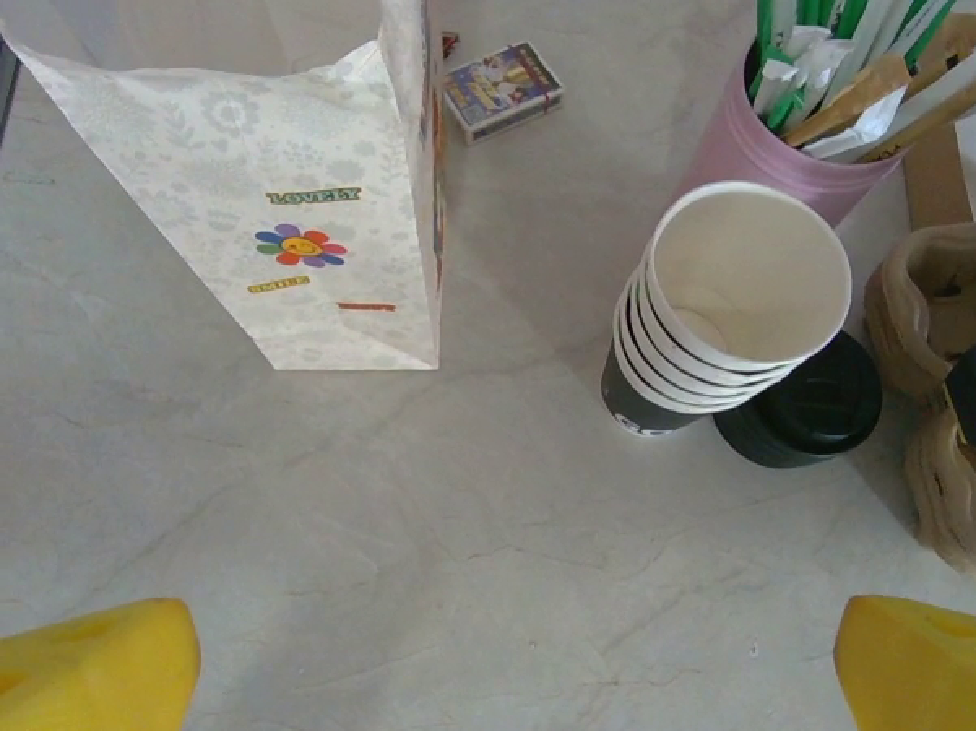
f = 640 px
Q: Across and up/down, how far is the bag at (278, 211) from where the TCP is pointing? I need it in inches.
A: 3.8 inches left; 1.0 inches up
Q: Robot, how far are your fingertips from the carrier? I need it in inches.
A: 14.1 inches
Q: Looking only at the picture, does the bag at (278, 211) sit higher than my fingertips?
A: yes
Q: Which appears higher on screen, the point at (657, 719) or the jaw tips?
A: the jaw tips
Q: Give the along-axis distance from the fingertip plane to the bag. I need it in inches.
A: 7.8 inches
